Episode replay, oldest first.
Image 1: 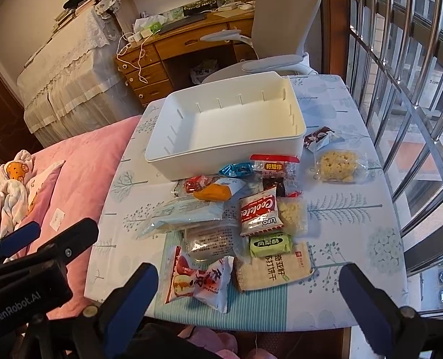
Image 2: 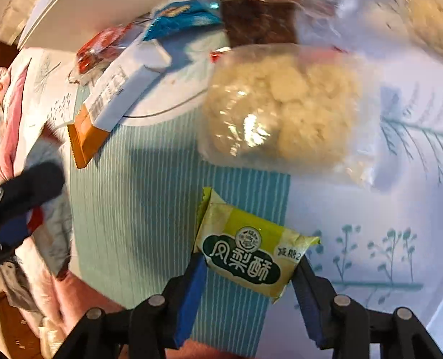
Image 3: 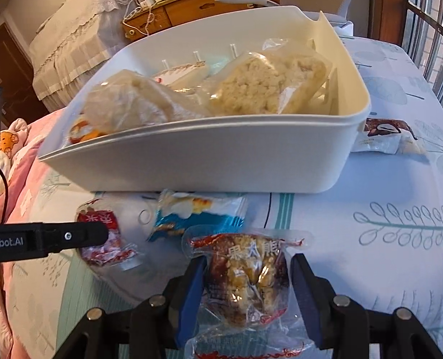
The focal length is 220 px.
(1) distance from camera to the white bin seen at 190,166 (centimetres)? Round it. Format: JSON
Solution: {"estimate_cm": 15}
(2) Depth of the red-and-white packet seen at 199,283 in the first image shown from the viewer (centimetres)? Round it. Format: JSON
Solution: {"estimate_cm": 29}
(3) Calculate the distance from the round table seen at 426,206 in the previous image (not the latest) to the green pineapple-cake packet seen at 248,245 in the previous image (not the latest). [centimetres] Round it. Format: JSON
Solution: {"estimate_cm": 11}
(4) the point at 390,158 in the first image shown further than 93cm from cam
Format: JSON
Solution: {"estimate": false}
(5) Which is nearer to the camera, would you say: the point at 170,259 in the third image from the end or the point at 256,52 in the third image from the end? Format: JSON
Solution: {"estimate": "point at 170,259 in the third image from the end"}
